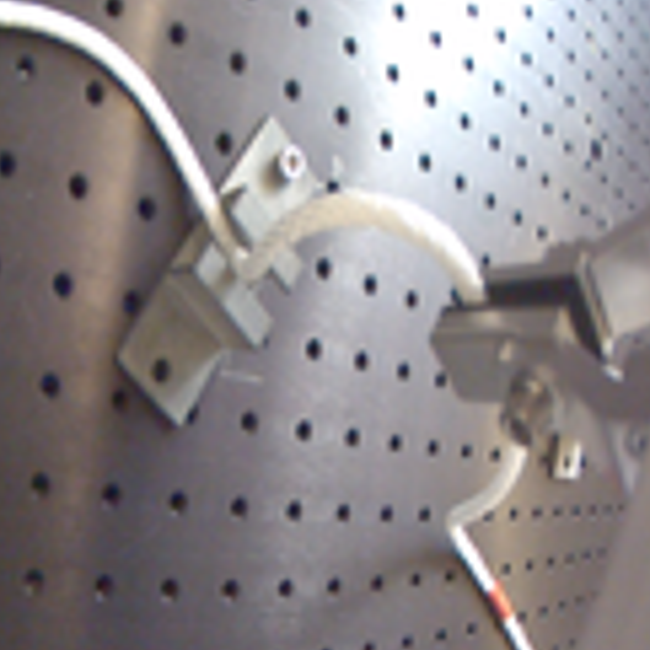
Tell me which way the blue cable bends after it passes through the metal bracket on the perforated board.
The cable is white or cream rather than blue, and after the bracket it arches over to the right and down to the gripper.
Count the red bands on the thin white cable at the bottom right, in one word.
One
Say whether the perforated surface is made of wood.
No, it looks like metal.
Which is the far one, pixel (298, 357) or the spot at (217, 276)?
Pixel (298, 357).
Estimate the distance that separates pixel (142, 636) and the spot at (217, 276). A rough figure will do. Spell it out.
Ten centimetres.
